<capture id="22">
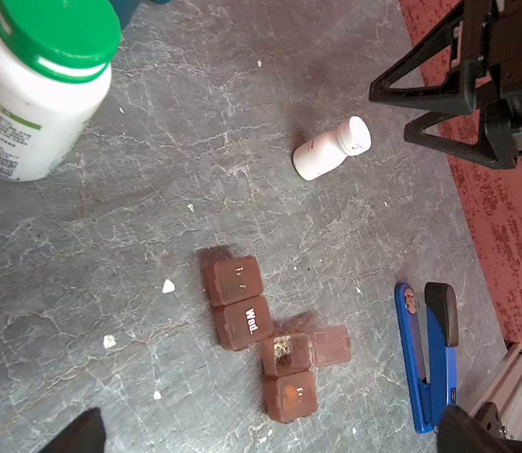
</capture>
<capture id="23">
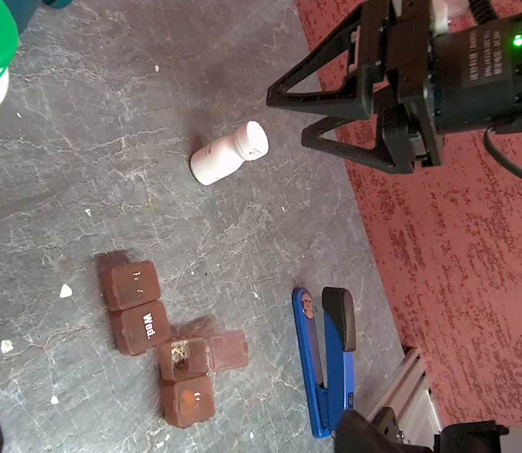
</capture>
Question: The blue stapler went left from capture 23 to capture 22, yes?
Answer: no

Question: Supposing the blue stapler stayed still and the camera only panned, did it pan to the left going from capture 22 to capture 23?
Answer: no

